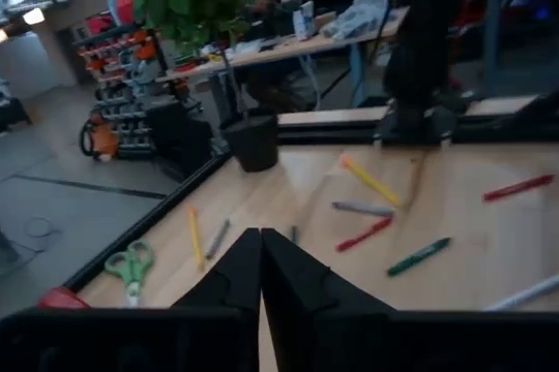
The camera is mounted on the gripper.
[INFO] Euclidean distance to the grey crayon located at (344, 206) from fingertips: 409 millimeters
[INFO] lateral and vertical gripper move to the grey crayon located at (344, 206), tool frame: right 148 millimeters / down 136 millimeters
